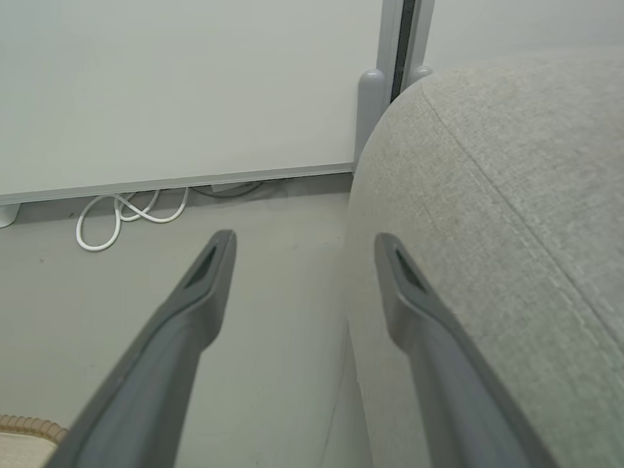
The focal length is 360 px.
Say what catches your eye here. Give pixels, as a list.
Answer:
- coiled white cable (116,219)

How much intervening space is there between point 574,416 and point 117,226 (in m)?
0.684

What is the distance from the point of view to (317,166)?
2.059 ft

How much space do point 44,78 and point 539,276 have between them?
61.5 cm

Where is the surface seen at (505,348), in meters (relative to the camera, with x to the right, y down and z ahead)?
(0.065, 0.038, 0.119)

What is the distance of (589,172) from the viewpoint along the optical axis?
13.3 centimetres

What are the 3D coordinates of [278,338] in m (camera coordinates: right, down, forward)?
(-0.046, 0.139, 0.470)

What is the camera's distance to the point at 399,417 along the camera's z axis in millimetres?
189

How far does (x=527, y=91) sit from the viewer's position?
187mm

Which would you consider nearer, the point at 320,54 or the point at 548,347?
the point at 548,347

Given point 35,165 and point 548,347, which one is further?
point 35,165

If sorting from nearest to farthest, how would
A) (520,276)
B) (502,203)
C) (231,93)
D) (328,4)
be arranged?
(520,276), (502,203), (328,4), (231,93)

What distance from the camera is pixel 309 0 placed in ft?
1.477

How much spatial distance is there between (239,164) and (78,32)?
283 mm

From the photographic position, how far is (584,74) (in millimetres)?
189

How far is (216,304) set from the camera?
0.279 feet

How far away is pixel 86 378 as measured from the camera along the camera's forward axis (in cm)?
43.2

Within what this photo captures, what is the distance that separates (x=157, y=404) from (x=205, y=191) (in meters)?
0.680
